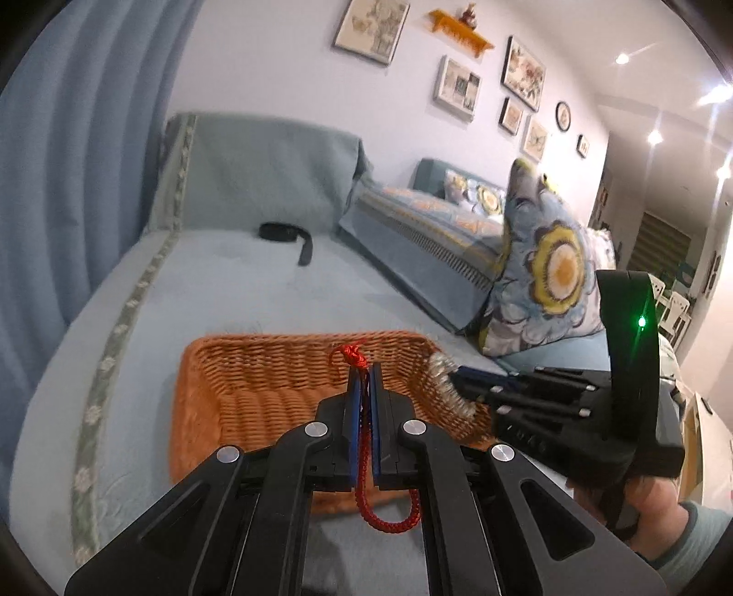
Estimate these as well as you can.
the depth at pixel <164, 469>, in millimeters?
Somewhere near 170 millimeters.
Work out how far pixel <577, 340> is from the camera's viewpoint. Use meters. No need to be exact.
It's about 0.49 meters away.
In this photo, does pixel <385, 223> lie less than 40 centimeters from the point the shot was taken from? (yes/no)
no
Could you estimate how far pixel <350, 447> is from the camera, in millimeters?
73 millimeters.
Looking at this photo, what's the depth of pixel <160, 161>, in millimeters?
About 745 millimeters.
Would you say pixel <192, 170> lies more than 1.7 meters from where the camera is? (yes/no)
no
